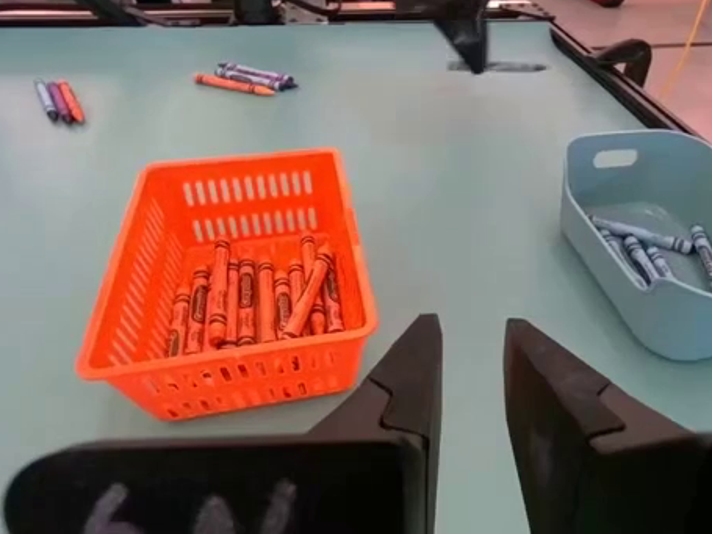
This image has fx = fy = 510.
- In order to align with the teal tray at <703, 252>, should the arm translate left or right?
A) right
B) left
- A
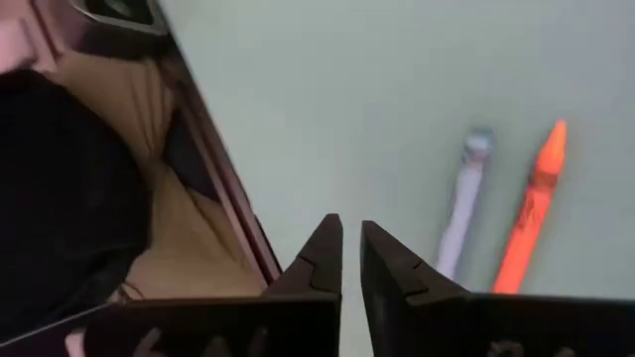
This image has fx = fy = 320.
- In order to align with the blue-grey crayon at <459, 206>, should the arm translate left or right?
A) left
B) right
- B
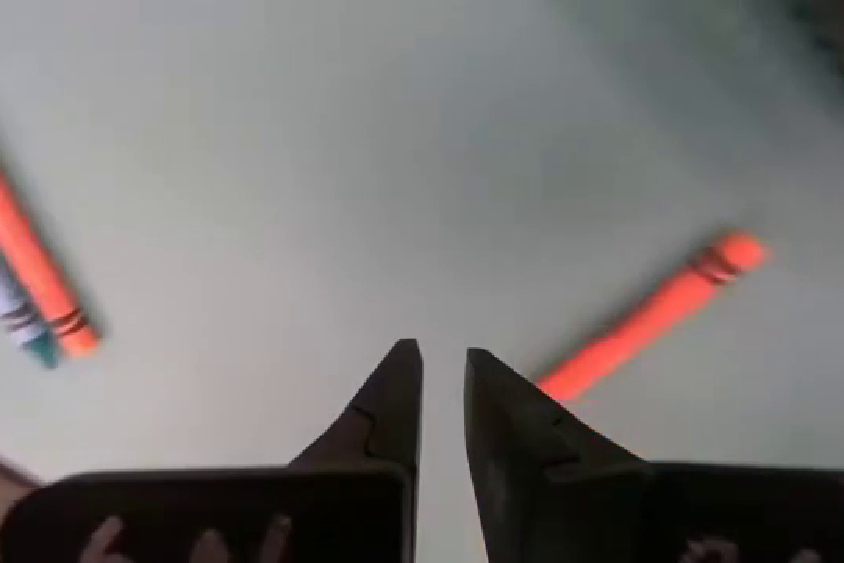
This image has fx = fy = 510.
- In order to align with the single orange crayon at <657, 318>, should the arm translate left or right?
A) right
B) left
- A
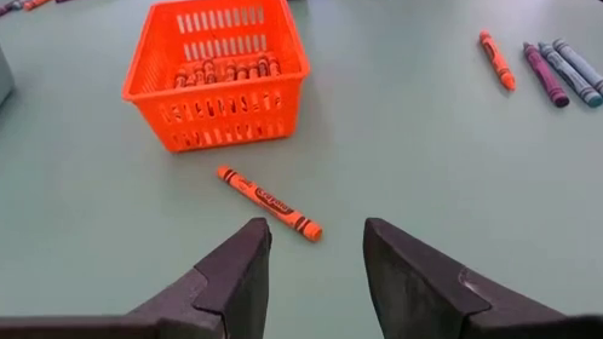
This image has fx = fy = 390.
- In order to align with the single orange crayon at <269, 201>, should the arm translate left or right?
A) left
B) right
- A
